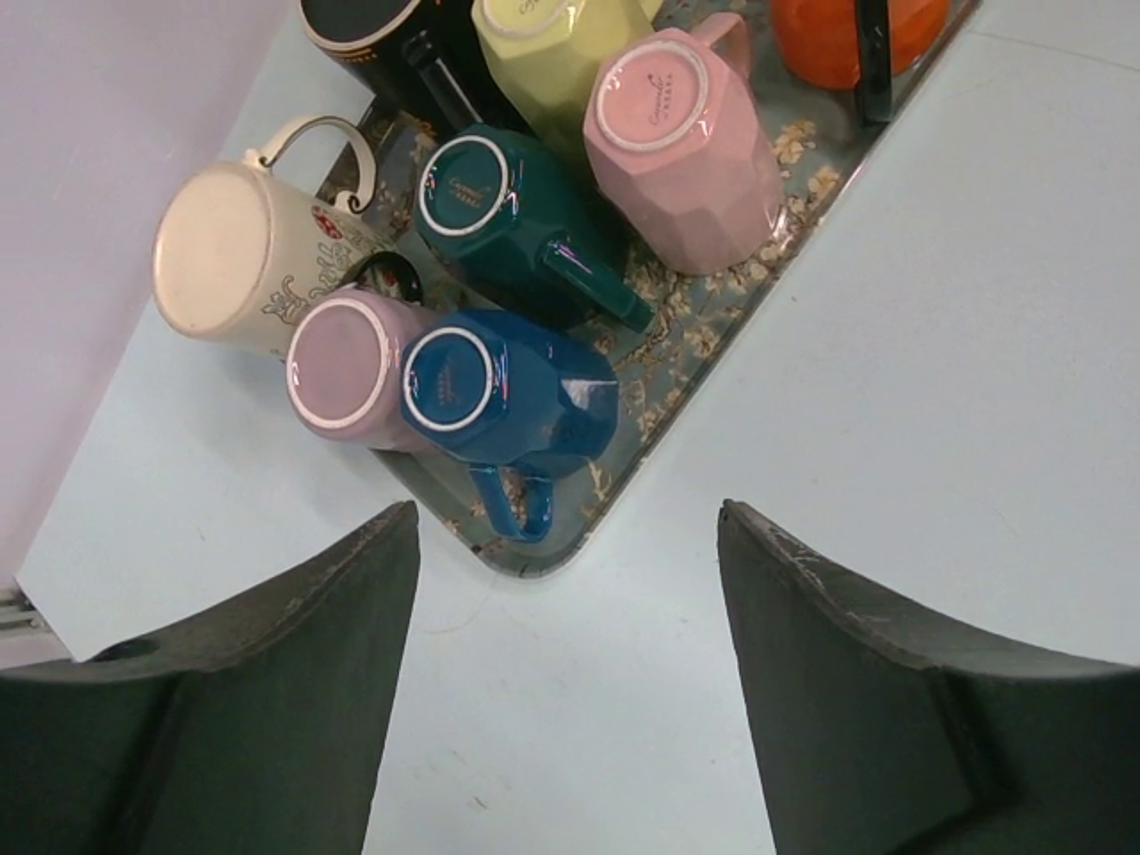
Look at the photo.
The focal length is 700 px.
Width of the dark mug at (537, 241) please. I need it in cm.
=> 7.2 centimetres
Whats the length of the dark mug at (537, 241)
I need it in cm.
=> 12.3 centimetres
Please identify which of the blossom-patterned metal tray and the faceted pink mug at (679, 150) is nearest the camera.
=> The faceted pink mug
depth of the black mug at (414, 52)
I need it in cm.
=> 34.9 centimetres
